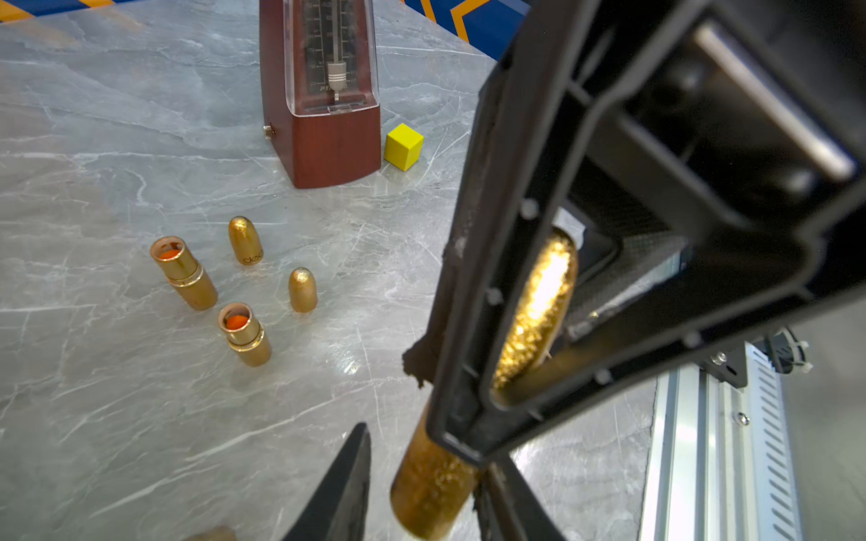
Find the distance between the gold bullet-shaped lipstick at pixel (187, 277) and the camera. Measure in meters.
0.183 m
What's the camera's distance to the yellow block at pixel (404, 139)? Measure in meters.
0.317 m
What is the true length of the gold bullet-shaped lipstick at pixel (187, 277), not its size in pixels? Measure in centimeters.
5.6 cm
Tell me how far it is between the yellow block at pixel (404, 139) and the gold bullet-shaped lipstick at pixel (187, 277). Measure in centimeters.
22.2 cm
